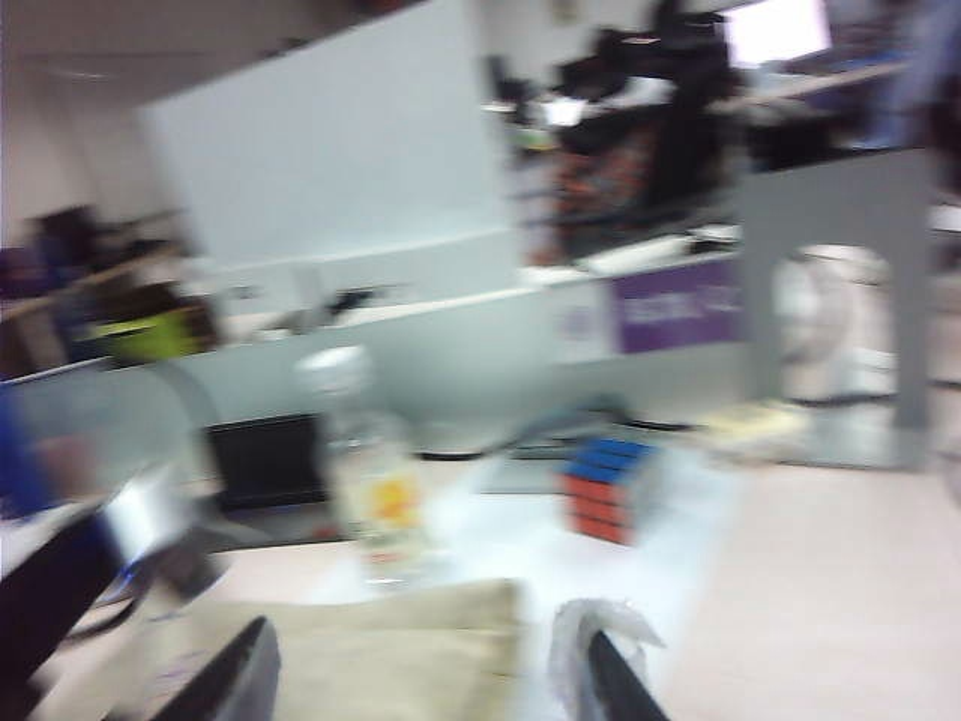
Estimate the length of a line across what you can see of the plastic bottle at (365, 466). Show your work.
True size ≈ 19.0 cm
Edges: (336, 349), (395, 581)
Size in the image = √((395 - 336)² + (581 - 349)²) = 239 px
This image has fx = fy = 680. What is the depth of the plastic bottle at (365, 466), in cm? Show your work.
Distance from the camera = focal length · true size / size in the image = 680 · 19.0 / 239 = 54.1 cm
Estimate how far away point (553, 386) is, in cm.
69.7
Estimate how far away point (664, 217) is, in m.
1.01
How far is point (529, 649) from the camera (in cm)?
46.3
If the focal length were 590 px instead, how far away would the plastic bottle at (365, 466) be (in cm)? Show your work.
Distance from the camera = focal length · true size / size in the image = 590 · 19.0 / 239 = 46.9 cm
